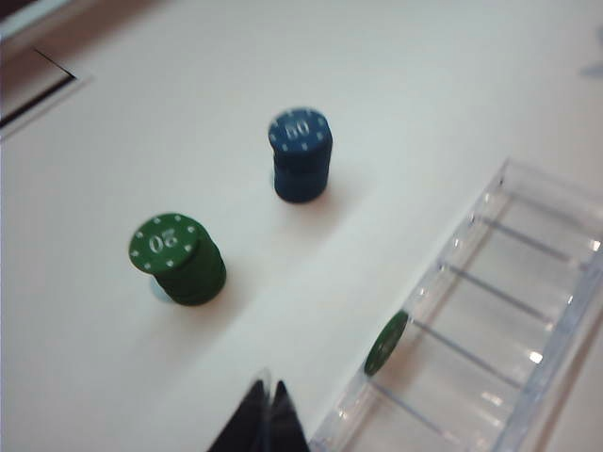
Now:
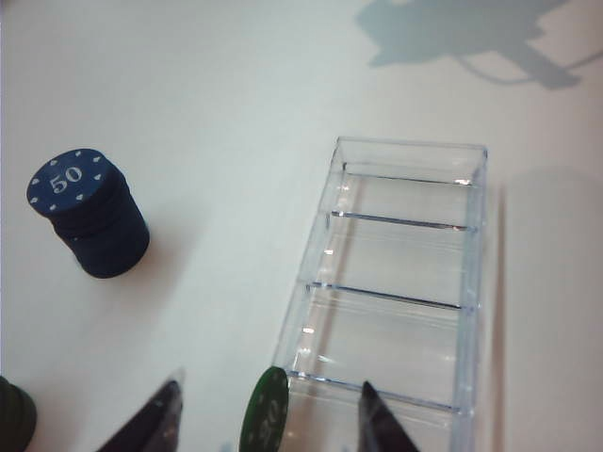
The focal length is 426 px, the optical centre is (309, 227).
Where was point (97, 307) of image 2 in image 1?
[280, 221]
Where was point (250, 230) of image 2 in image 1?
[405, 205]
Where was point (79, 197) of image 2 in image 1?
[304, 146]
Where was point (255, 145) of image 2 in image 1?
[429, 138]
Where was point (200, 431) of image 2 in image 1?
[332, 330]
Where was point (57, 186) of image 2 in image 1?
[290, 133]
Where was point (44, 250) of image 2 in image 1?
[251, 167]
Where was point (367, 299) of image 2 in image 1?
[483, 291]
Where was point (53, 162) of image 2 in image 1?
[290, 114]
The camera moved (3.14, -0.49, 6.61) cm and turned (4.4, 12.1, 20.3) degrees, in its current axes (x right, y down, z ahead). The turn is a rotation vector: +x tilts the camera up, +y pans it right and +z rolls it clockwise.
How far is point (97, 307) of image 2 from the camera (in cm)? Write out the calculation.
In image 1: (280, 221)
Lens distortion: small
Without the rotation = (280, 221) rotated by (-4.4, -12.1, -20.3) degrees = (194, 281)
Parallax in x = 194 - 97 = 97 px
Pixels from centre = 194 - 309 = -115 px
Depth = (focal length × move right - pixels from centre × move ahead) / parallax = (426 × 3.14 - (-115) × 6.61) / 97 = (1337.64 - (-760.15)) / 97 = 2097.79 / 97 = 21.6 cm
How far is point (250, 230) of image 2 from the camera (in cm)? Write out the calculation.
In image 1: (405, 205)
Lens distortion: small
Without the rotation = (405, 205) rotated by (-4.4, -12.1, -20.3) degrees = (308, 222)
Parallax in x = 308 - 250 = 58 px
Pixels from centre = 308 - 309 = -1 px
Depth = (focal length × move right - pixels from centre × move ahead) / parallax = (426 × 3.14 - (-1) × 6.61) / 58 = (1337.64 - (-6.61)) / 58 = 1344.25 / 58 = 23.2 cm
